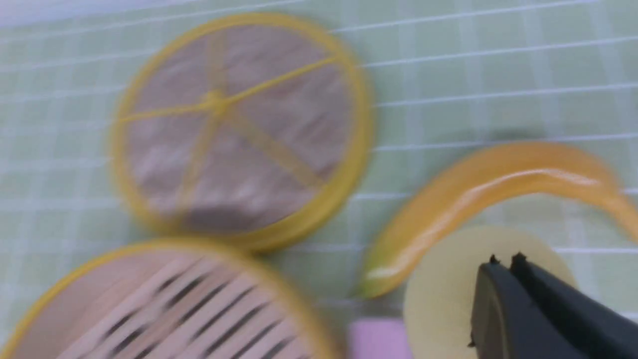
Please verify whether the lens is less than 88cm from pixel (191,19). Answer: Yep.
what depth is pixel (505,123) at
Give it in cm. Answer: Looks like 32.5cm.
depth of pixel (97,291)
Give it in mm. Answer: Depth: 301mm.
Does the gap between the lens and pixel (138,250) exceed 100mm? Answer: Yep.
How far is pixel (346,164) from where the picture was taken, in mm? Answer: About 326mm from the camera.
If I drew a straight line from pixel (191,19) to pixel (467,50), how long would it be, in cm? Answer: Roughly 25.7cm in a straight line.
